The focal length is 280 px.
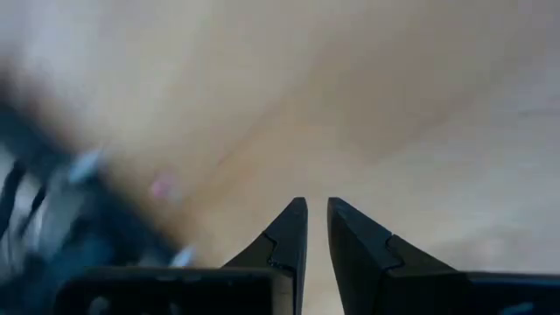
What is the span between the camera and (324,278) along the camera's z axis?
16.4 centimetres

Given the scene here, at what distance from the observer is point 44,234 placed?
22.1cm

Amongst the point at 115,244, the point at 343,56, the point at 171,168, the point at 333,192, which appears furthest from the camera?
the point at 115,244

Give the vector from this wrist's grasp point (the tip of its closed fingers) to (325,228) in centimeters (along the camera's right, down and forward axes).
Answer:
(1.2, 1.6, 3.5)

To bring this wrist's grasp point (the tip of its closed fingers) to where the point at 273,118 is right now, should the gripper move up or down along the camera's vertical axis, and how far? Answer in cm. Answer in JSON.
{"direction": "up", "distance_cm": 3.7}

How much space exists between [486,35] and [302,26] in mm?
58

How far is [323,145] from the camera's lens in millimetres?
122

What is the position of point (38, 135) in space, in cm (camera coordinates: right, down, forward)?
(-18.4, -1.9, 21.2)

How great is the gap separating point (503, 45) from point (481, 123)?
0.025 metres

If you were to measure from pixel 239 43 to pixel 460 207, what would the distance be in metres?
0.110

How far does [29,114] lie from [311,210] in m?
0.212

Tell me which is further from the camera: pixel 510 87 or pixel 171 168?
pixel 171 168

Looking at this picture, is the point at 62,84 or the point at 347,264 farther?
the point at 62,84

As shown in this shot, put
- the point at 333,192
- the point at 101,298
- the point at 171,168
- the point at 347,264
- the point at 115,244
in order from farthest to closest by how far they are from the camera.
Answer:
the point at 115,244, the point at 171,168, the point at 333,192, the point at 347,264, the point at 101,298

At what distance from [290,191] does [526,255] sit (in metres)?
0.100

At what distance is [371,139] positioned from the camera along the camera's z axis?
112 millimetres

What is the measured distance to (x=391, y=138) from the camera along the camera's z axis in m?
0.109

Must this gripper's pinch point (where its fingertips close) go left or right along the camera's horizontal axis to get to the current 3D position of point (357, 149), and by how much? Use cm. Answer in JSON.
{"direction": "right", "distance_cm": 2.1}

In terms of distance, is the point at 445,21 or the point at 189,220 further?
the point at 189,220

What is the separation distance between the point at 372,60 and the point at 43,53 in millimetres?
183

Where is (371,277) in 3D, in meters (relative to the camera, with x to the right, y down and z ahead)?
(0.018, 0.024, 0.058)

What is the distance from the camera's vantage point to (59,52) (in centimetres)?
15.6

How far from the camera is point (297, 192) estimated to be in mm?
140

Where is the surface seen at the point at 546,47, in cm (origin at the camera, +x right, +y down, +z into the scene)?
(7.5, -3.2, 7.9)

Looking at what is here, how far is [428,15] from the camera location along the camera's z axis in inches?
3.38

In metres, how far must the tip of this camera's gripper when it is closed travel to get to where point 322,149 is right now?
0.028

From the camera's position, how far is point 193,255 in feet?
0.681
